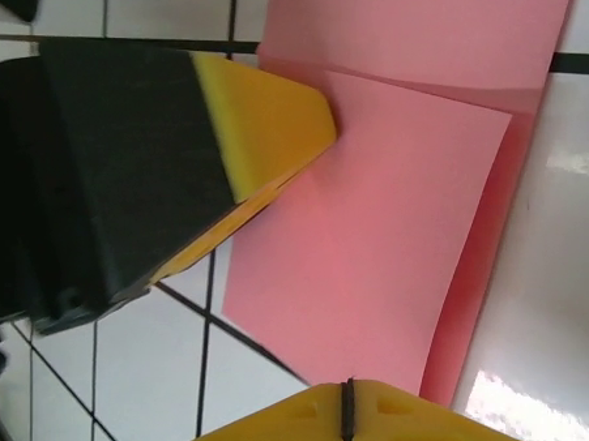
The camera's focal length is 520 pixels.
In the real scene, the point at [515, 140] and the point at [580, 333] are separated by 1.7 inches, point to point.
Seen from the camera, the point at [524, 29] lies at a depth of 4.1 inches.
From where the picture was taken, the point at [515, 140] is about 4.3 inches away.
